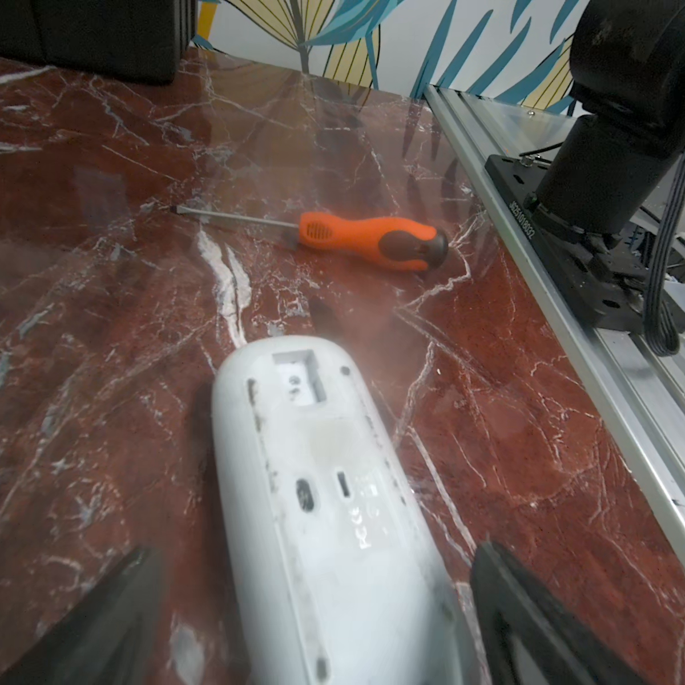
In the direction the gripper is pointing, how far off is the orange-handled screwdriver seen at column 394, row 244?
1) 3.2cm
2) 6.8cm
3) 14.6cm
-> 3) 14.6cm
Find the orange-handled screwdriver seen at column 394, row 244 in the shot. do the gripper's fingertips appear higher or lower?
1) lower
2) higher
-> 1) lower
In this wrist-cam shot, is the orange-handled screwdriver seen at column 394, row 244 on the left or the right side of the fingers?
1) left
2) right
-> 2) right
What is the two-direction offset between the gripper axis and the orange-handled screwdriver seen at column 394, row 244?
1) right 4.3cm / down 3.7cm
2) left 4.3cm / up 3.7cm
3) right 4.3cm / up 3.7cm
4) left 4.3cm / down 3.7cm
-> 3) right 4.3cm / up 3.7cm
